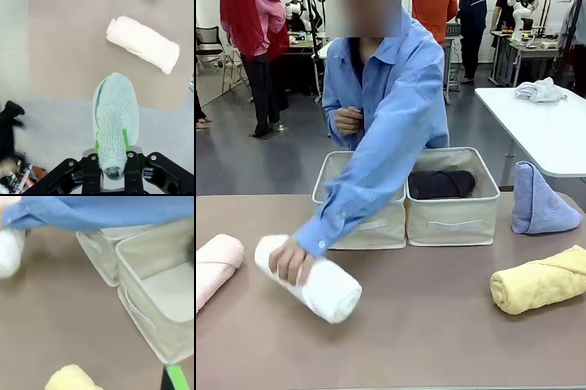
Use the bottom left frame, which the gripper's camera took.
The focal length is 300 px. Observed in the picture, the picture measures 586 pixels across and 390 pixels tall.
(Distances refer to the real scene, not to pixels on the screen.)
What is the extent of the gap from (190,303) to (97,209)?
28.5 cm

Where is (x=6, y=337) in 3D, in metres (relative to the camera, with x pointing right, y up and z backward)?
(-0.195, -0.097, -0.635)

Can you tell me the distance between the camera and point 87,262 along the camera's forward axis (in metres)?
0.755

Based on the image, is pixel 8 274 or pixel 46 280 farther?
pixel 46 280

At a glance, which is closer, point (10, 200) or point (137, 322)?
point (137, 322)

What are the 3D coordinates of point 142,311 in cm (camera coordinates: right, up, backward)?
(8.3, -3.4, -55.6)

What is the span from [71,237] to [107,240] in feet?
0.782

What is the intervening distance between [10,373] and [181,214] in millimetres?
459

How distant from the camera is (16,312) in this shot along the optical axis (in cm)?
67.5

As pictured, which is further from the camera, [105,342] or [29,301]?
[29,301]

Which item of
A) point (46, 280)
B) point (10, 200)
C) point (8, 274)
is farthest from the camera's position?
point (10, 200)

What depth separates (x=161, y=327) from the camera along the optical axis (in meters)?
0.504

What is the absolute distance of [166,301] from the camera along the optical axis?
2.155 feet

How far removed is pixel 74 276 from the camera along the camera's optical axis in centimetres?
72.9

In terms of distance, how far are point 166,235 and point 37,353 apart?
36.7cm

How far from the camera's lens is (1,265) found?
652 mm

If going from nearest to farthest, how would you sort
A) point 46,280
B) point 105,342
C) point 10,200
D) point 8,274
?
point 105,342, point 8,274, point 46,280, point 10,200

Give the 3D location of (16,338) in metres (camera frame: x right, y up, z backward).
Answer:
(-0.171, -0.097, -0.631)

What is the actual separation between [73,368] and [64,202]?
30.3 cm

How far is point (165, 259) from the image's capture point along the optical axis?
27.06 inches

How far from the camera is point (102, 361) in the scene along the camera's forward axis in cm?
58.5

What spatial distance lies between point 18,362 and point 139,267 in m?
0.329

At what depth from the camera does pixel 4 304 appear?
69.2 cm
